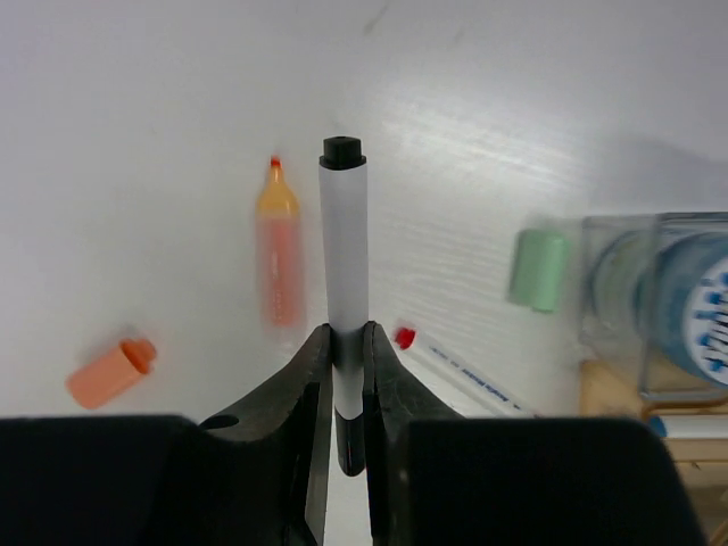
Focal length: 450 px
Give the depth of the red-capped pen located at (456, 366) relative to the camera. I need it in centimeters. Estimated at 24.8 cm.
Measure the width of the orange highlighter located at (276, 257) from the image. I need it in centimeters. Roughly 2.3 cm.
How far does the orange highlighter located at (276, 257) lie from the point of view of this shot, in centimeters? It's about 22.4 cm away.
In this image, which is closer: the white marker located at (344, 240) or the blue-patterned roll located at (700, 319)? the white marker
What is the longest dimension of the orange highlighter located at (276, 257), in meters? It measures roughly 0.086 m.
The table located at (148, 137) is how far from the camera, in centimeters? About 22.1 cm from the camera.
